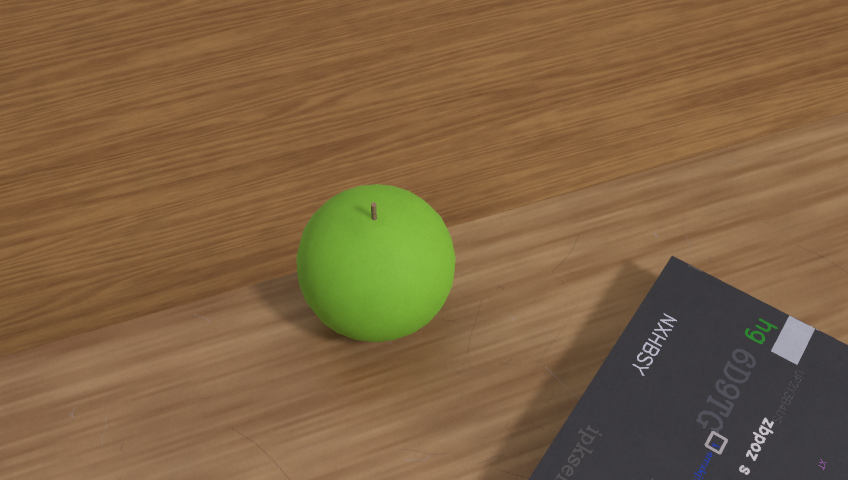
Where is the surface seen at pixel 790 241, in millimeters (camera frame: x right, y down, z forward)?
(206, 1, 512)

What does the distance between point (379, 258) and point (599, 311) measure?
134 mm

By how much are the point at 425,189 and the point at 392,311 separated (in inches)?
51.72

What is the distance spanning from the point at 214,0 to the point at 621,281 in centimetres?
175.1

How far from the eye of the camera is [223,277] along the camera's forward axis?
1603 mm

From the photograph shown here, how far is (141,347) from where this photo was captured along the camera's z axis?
465 mm

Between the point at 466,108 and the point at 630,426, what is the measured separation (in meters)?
1.489

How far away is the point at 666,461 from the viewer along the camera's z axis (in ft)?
1.324

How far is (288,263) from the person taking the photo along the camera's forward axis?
1623mm

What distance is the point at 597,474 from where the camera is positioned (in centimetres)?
39.9

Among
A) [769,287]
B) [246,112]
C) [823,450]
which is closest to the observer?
[823,450]

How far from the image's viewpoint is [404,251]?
16.54 inches

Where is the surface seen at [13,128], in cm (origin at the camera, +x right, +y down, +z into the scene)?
(-81.3, -22.1, 180.7)

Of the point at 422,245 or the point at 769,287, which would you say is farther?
the point at 769,287

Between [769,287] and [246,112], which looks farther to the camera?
[246,112]

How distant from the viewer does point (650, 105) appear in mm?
1873

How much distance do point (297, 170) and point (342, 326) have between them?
4.418ft

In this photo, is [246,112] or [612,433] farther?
[246,112]

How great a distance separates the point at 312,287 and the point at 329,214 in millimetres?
35

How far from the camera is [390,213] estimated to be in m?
0.428

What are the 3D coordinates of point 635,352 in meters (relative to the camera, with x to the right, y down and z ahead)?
(0.101, 0.054, 0.436)

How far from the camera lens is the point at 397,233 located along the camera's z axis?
1.386ft

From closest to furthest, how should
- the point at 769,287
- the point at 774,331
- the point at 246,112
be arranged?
the point at 774,331 → the point at 769,287 → the point at 246,112
